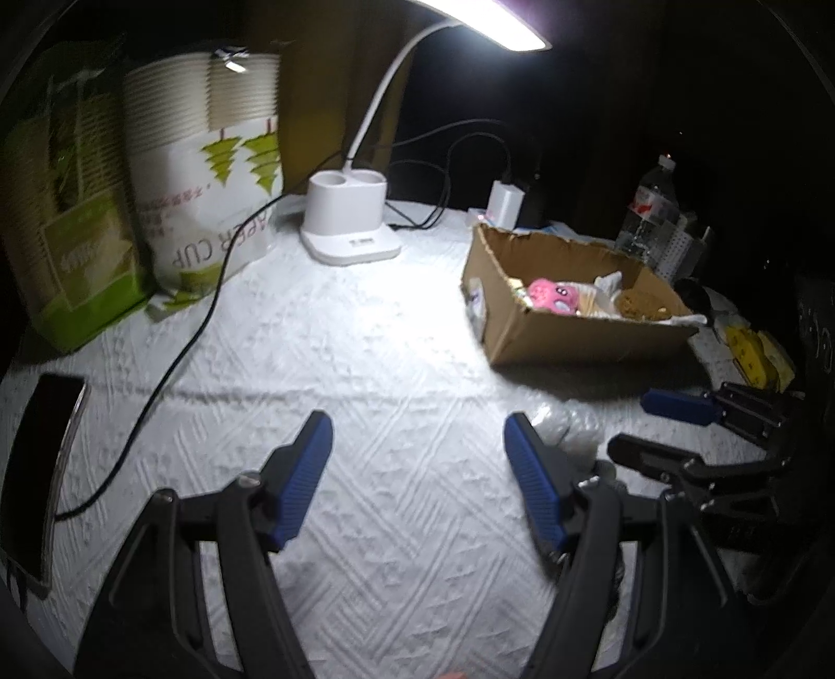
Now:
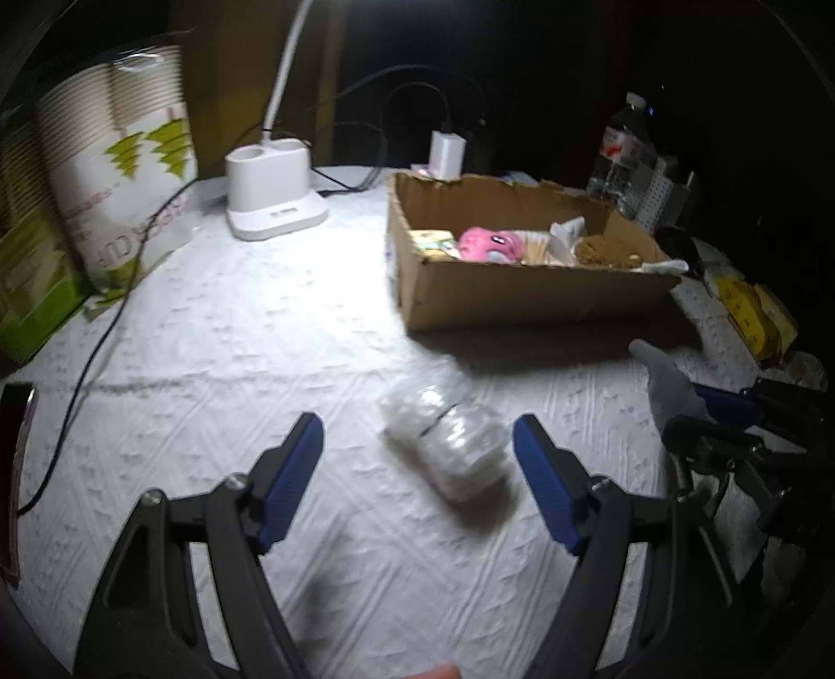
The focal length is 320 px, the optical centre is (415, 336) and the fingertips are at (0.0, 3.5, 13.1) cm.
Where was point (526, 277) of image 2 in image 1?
[590, 326]
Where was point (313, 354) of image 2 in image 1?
[416, 380]
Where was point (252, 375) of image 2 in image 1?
[362, 395]
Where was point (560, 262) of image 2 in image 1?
[605, 313]
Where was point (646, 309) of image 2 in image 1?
[669, 354]
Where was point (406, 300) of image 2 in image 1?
[493, 338]
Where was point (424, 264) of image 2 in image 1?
[525, 312]
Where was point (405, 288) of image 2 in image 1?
[492, 328]
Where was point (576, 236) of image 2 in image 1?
[614, 289]
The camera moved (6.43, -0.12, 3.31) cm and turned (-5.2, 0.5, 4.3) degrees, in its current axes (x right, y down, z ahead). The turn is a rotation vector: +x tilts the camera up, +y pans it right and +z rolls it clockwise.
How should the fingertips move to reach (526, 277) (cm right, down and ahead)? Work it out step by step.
In image 1: (590, 326)
Lens distortion: too large to triangulate
Depth by eye ~ 18.4 cm
Right of the camera ~ 6.7 cm
Down from the camera ~ -3.6 cm
From the fingertips = (right, down, depth) - fingertips = (6.7, -3.6, 18.4) - (0.0, 3.5, 13.1) = (6.7, -7.1, 5.3) cm
Is that point where the fingertips would close? no
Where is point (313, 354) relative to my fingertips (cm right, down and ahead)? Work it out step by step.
In image 1: (416, 380)
Lens distortion: small
With the camera's turn undone = (416, 380) rotated by (5.2, -0.5, -4.3) degrees = (415, 351)
Shift in x = 415 - 313 = 102 px
Pixels from centre = 415 - 415 = 0 px
Depth = (focal length * move right - pixels from centre * move ahead) / shift = (320 * 6.43 - 0 * 3.31) / 102 = (2057.6 - 0) / 102 = 2057.6 / 102 = 20.2 cm
Right of the camera ~ -6.7 cm
Down from the camera ~ 1.2 cm
From the fingertips = (right, down, depth) - fingertips = (-6.7, 1.2, 20.2) - (0.0, 3.5, 13.1) = (-6.7, -2.3, 7.1) cm
Is that point where the fingertips would close? no
